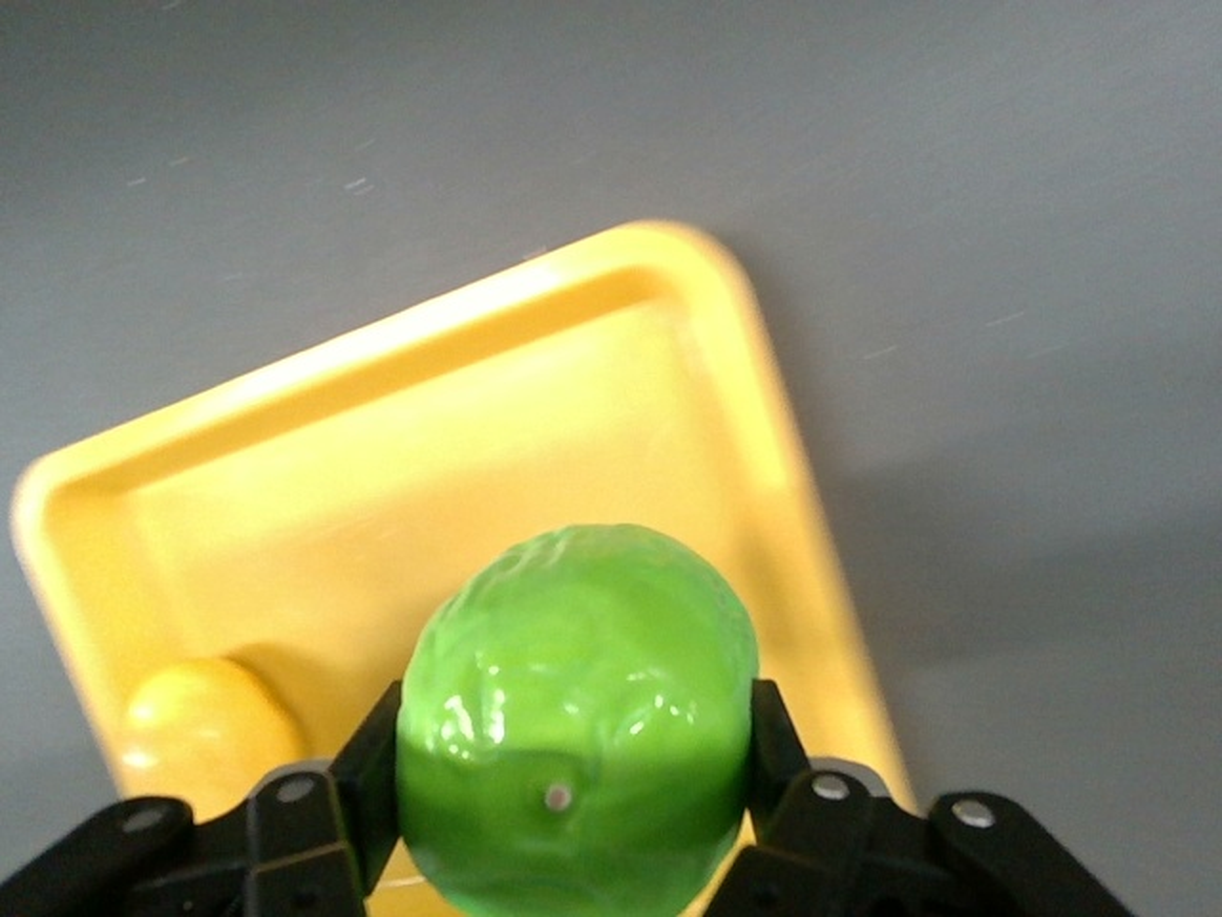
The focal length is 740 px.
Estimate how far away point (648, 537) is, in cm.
14.9
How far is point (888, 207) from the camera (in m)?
0.260
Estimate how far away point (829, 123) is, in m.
0.259
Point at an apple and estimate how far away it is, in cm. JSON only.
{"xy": [573, 719], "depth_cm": 11.4}
